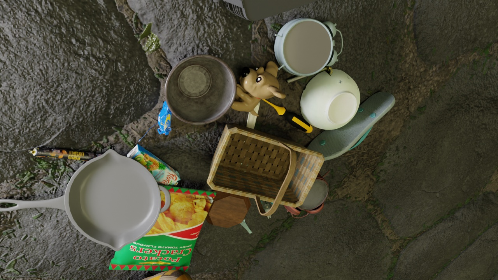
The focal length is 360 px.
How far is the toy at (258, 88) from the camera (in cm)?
76.6
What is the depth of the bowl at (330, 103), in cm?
87.0
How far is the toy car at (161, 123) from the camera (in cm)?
74.7
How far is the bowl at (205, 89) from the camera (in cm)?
72.9
